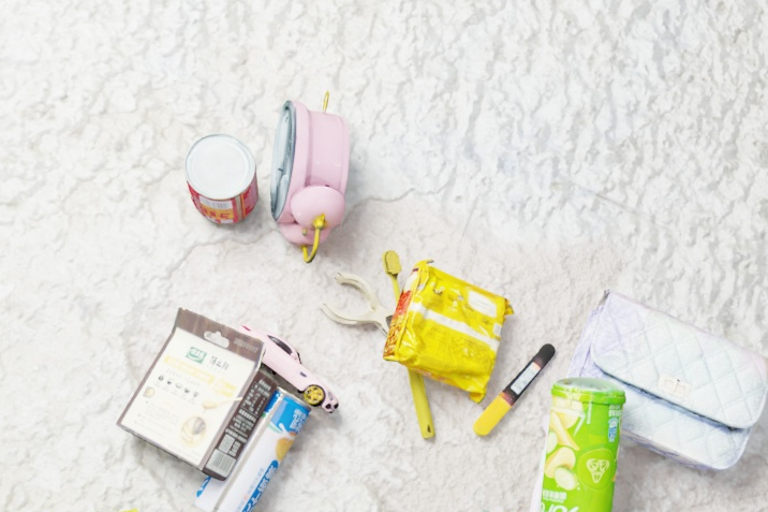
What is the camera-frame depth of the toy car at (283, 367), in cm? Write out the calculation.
Edge pixels: (244, 325), (331, 413)
Actual size across the view ~ 12.0 cm
Apparent size = sqrt((331 - 244)**2 + (413 - 325)**2) = 124 px
Focal length ~ 980 px
Distance = focal length * actual size / apparent size = 980 * 12.0 / 124 = 94.8 cm
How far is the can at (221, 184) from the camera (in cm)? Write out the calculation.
Edge pixels: (221, 134), (221, 224)
Actual size across the view ~ 8.8 cm
Apparent size = 224 - 134 = 90 px
Distance = focal length * actual size / apparent size = 980 * 8.8 / 90 = 95.8 cm
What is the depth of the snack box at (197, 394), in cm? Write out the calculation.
Edge pixels: (239, 330), (171, 455)
Actual size across the view ~ 13.1 cm
Apparent size = sqrt((239 - 171)**2 + (455 - 330)**2) = 142 px
Distance = focal length * actual size / apparent size = 980 * 13.1 / 142 = 90.4 cm
